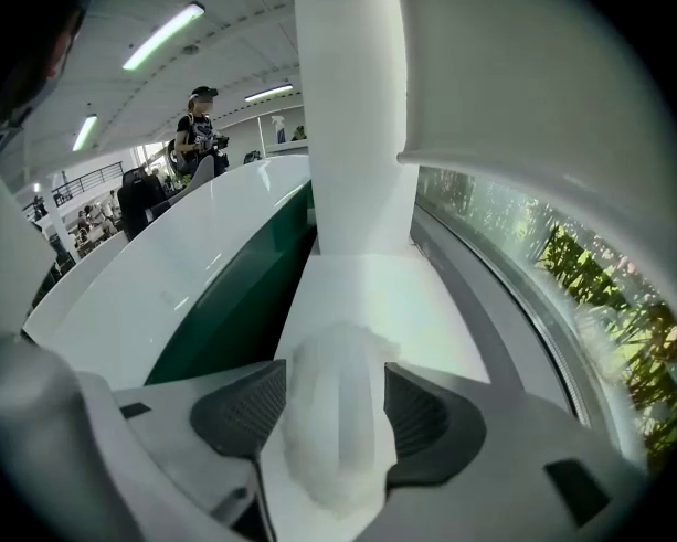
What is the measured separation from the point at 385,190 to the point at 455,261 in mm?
172

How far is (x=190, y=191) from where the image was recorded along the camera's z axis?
0.599m

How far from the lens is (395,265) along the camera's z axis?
1.032 ft

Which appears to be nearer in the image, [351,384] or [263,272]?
[351,384]

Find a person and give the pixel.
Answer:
[202, 129]

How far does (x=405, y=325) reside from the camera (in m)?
0.212

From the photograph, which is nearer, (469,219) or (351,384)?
(351,384)

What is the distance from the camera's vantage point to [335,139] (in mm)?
232

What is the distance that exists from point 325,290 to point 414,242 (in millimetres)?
256

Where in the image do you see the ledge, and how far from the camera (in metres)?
(433,323), 0.209 metres

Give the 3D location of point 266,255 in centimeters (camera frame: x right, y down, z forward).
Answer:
(-11.7, -2.6, 25.9)

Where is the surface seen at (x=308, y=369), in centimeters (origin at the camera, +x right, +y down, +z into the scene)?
(-3.4, 11.4, 17.4)

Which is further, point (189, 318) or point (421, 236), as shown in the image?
point (421, 236)

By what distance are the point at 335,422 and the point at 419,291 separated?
21.8 centimetres

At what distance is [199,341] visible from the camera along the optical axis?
14.1cm

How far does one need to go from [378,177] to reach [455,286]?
0.221m

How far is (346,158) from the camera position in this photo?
0.249 metres

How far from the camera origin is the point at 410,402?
0.061m

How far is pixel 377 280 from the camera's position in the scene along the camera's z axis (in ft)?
0.935
